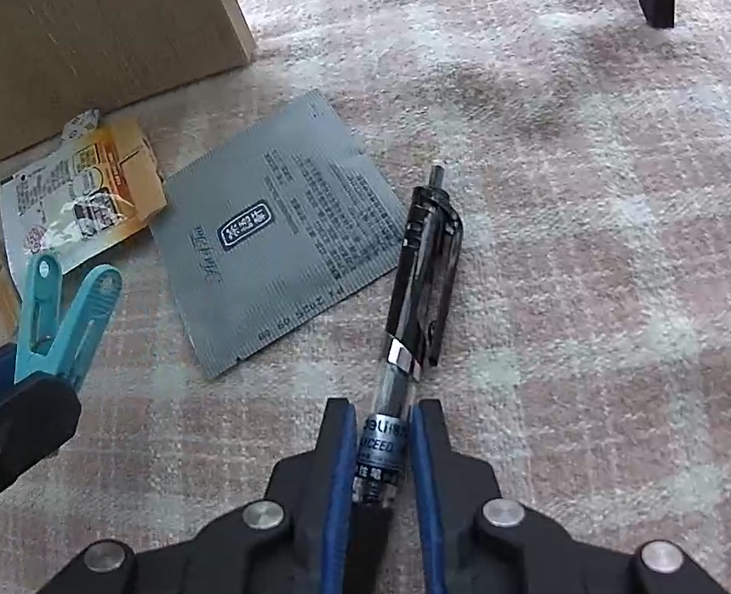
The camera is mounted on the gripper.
In the real scene, the spot at (722, 517) and the spot at (126, 368) are separated by 7 in, point to point.
The spot at (722, 517) lies at roughly 4 in from the camera.
Compared with the spot at (422, 507), the spot at (126, 368) is farther from the lens by 3 in.
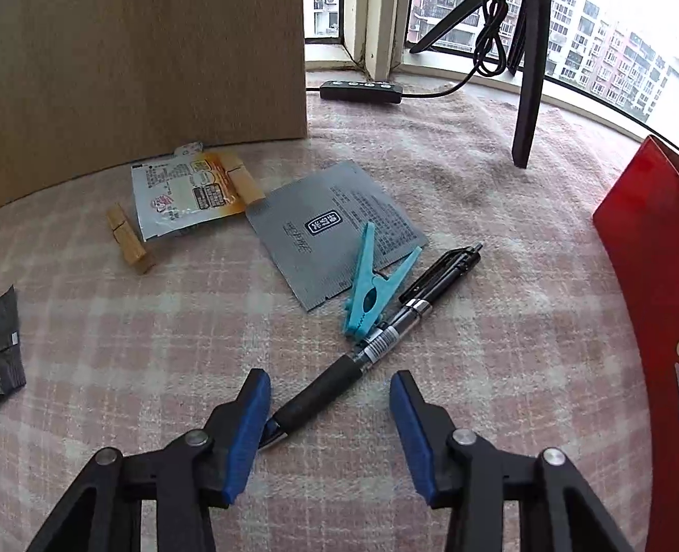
In the real scene, the spot at (570, 202) and the spot at (201, 392) are separated by 11 in, point to point.
The spot at (527, 232) lies at roughly 7 in from the camera.
Compared with the spot at (201, 392), the spot at (570, 202) is farther from the lens by 3 in.
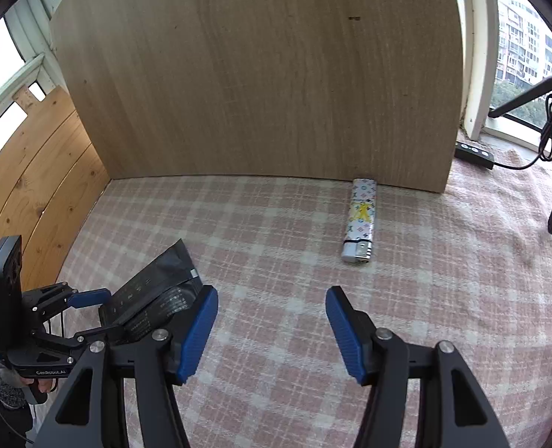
In the real scene, the spot at (447, 221) and the spot at (246, 144) are separated by 8 in, point to point.
The spot at (266, 355) lies at roughly 6 in from the camera.
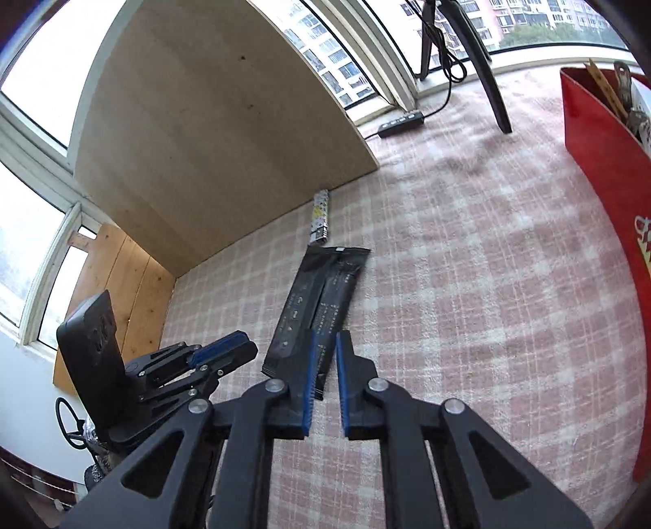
In the real scene, the spot at (420, 242) and the spot at (216, 154) are separated by 11 in, point to point.
The spot at (365, 92) lies at roughly 13 in from the camera.
